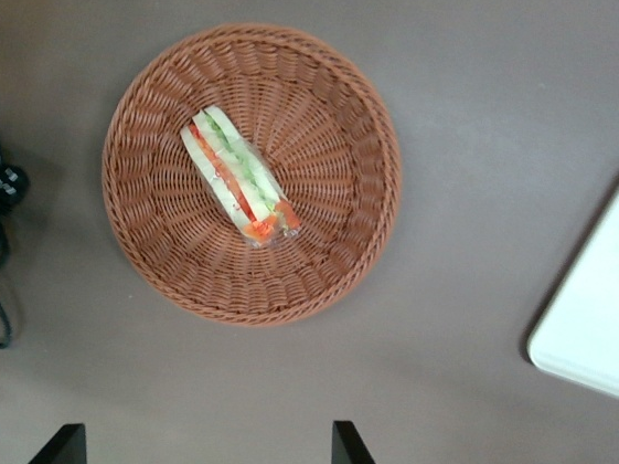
Please check if the basket's width goes beyond 20 centimeters.
Yes

From where this photo was taken, how far away is the tray? Use cm.
50.6 centimeters

What depth does the camera see the sandwich at? Use cm.
37.8 centimeters

